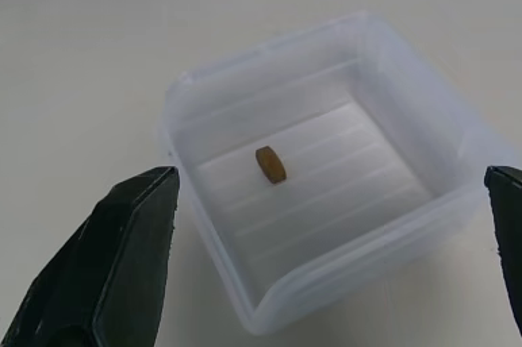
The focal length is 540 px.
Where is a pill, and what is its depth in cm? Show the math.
Location: (271, 165)
Opposite edges: (260, 147), (280, 182)
Size in pixels = sqrt((280 - 260)**2 + (182 - 147)**2) = 40 px
Actual size ~ 1.7 cm
Depth = focal length * actual size / size in pixels = 540 * 1.7 / 40 = 22.9 cm
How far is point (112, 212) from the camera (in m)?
0.100
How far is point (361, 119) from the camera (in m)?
0.235
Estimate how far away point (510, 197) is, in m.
0.112
